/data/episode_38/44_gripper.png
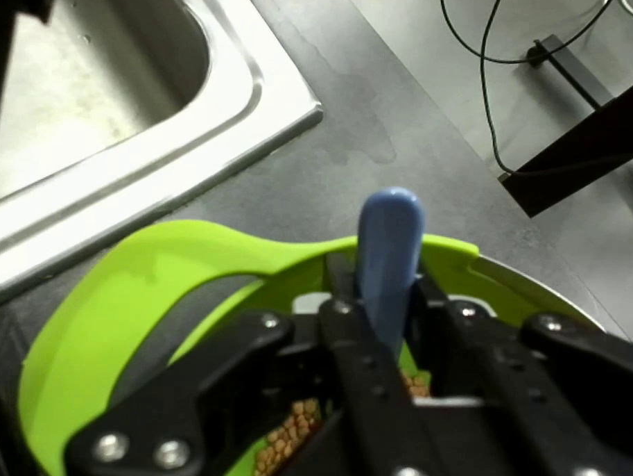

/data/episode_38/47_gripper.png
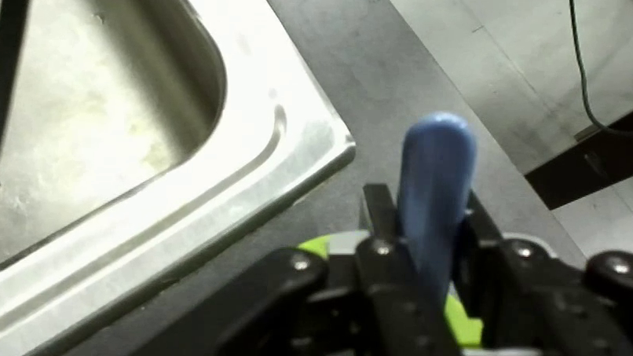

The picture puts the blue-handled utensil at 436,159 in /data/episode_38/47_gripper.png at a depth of 14.4 cm.
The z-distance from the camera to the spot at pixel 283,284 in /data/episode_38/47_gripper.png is 11.2 cm.
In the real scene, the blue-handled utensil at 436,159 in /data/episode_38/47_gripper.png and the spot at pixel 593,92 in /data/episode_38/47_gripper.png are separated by 135.8 cm, point to point.
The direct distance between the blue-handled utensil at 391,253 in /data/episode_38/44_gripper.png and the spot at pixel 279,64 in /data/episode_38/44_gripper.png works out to 17.8 cm.
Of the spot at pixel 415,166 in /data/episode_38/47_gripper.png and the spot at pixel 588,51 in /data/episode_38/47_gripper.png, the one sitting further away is the spot at pixel 588,51 in /data/episode_38/47_gripper.png.
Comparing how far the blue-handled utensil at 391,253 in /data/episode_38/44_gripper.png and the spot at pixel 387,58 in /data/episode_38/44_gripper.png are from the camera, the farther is the spot at pixel 387,58 in /data/episode_38/44_gripper.png.
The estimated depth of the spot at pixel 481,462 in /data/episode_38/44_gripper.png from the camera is 8.4 cm.
